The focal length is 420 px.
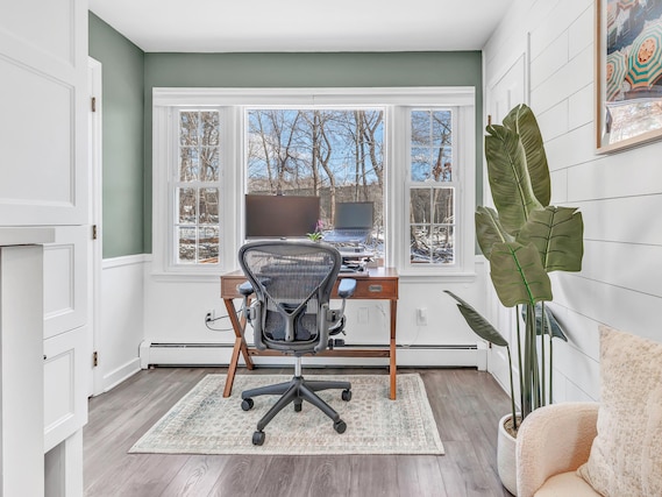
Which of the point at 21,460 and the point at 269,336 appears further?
the point at 269,336

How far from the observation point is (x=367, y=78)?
133 inches

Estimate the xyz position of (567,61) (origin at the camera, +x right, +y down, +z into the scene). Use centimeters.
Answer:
(110, -87, 194)

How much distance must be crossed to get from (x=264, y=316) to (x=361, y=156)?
5.62 feet

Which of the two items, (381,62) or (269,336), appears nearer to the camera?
(269,336)

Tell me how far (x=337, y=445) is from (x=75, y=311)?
1.42m

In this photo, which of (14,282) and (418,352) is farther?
(418,352)

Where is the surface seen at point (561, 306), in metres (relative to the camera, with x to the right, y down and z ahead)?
(1.11, 0.28, 2.01)

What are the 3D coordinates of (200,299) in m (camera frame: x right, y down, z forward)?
(-1.07, 0.42, 3.45)

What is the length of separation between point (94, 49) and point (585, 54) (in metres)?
2.94

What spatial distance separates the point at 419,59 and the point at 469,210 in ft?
4.17

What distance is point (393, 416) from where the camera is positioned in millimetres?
2490

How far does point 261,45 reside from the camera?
3301 millimetres

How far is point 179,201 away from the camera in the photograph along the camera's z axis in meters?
3.52

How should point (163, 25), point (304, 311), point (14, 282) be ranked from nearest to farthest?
point (14, 282), point (304, 311), point (163, 25)

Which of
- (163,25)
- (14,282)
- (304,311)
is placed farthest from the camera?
(163,25)

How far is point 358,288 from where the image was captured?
9.06 ft

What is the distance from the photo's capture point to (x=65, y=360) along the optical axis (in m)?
1.37

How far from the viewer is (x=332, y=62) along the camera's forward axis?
3.39 m

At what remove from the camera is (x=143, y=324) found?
3.46 m

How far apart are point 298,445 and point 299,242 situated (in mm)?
1051

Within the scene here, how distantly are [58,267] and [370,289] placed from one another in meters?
1.82

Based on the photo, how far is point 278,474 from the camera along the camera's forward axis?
1.94 metres
